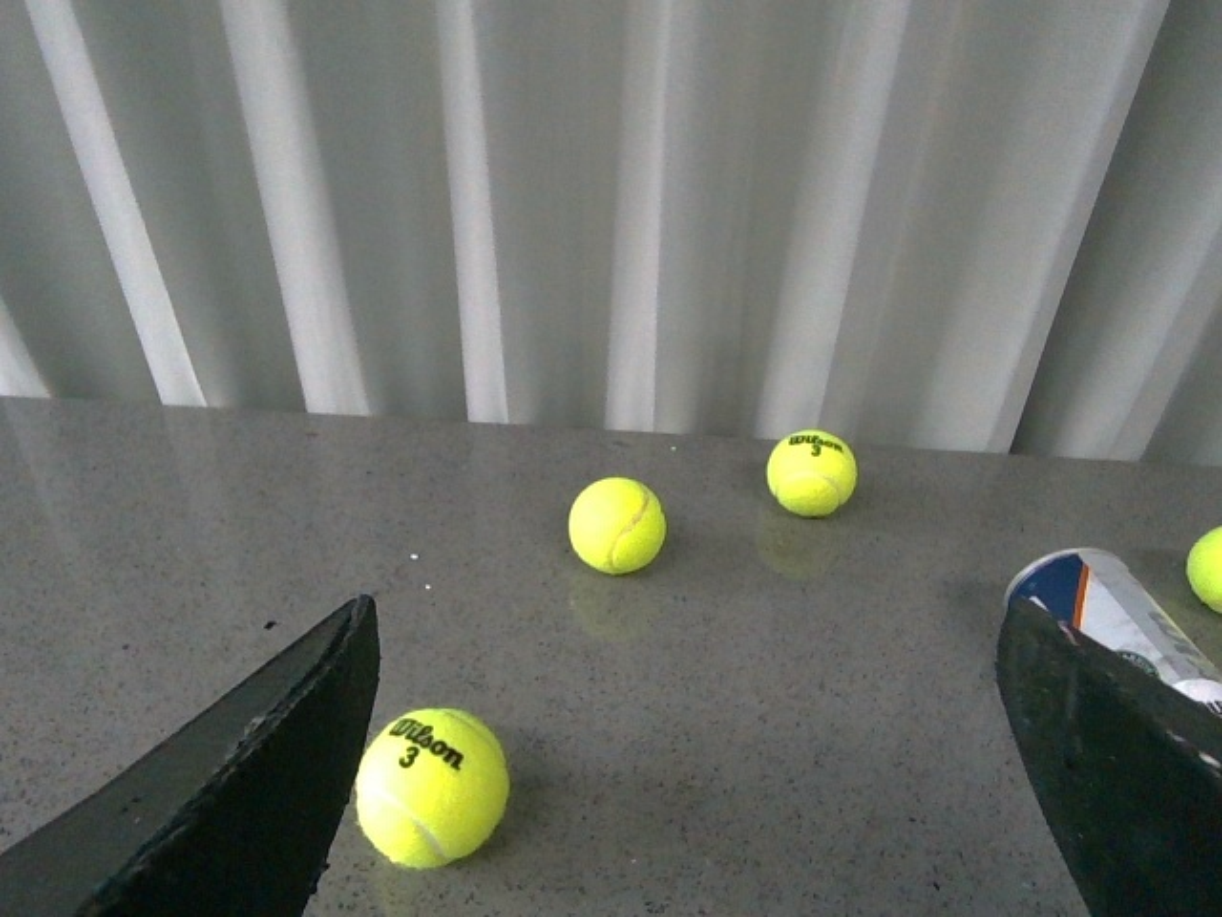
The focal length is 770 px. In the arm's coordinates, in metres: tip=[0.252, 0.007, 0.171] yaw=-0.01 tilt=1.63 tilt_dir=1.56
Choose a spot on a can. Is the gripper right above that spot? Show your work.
Can: at (1127, 616)
Going straight down, the gripper lands: below the picture
Offset right in the picture ≈ 0.233 m
Offset up in the picture ≈ 0.197 m
Picture right, in the arm's axes = (cos(yaw), sin(yaw)) = (cos(-0.01), sin(-0.01)) = (1.000, -0.010)
Picture up, in the arm's axes = (-sin(yaw), cos(yaw)) = (0.010, 1.000)
Move = offset right × picture right + offset up × picture up = 0.233 × (1.000, -0.010) + 0.197 × (0.010, 1.000) = (0.235, 0.195) m
Goal = tip + move = (0.252, 0.007) + (0.235, 0.195) = (0.487, 0.202) m
Distance to move = √(0.235² + 0.195²) = 0.305 m
Lined up (within 0.02 m)? 0.305 ≥ 0.02, so no
